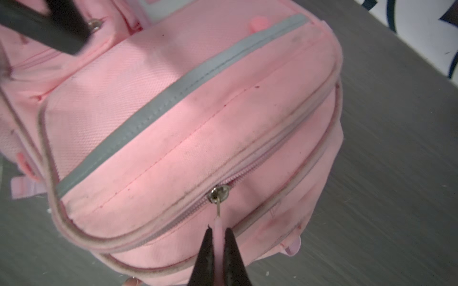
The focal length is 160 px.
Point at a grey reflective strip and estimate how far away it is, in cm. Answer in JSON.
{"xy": [196, 78], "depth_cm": 9.1}
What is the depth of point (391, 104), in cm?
28.9
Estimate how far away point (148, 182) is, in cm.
8.7
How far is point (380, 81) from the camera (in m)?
0.294
